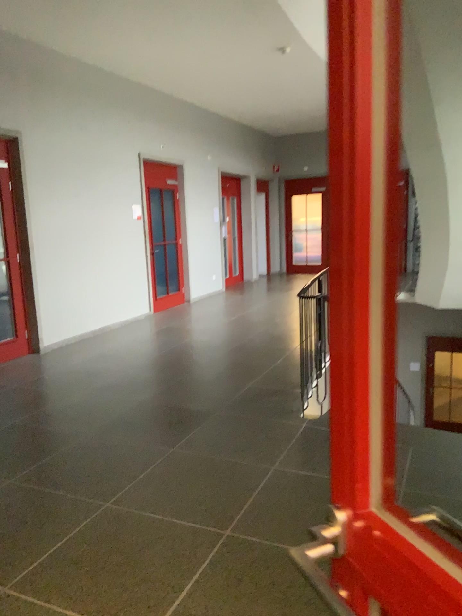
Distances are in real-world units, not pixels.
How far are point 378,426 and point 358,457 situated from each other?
7 centimetres

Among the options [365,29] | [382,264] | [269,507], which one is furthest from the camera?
[269,507]

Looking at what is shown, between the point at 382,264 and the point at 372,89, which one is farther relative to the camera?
the point at 382,264

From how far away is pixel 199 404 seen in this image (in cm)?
409

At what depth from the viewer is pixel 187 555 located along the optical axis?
224cm

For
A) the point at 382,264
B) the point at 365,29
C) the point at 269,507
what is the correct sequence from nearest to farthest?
the point at 365,29, the point at 382,264, the point at 269,507

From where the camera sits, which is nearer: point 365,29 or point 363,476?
point 365,29

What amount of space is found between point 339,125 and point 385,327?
0.78ft

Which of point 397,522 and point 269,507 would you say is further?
point 269,507

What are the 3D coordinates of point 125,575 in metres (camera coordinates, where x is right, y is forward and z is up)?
(-0.44, 2.13, -1.14)

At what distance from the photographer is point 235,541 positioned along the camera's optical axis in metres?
2.32

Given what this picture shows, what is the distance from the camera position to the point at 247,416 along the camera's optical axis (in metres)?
3.80

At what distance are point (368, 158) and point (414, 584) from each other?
45 cm

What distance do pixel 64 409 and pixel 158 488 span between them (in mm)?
1540

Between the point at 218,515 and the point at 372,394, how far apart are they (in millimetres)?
2148

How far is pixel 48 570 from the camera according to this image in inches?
85.6

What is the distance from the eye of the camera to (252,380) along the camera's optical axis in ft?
15.3

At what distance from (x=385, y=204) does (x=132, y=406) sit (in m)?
3.75

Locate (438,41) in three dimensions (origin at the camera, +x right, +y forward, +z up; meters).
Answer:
(1.57, 3.86, 1.97)

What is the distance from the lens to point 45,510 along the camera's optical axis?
2635 mm

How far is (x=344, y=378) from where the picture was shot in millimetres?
604

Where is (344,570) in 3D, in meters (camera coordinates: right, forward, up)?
(0.15, 0.66, -0.35)

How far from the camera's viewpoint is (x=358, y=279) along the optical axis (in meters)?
0.58
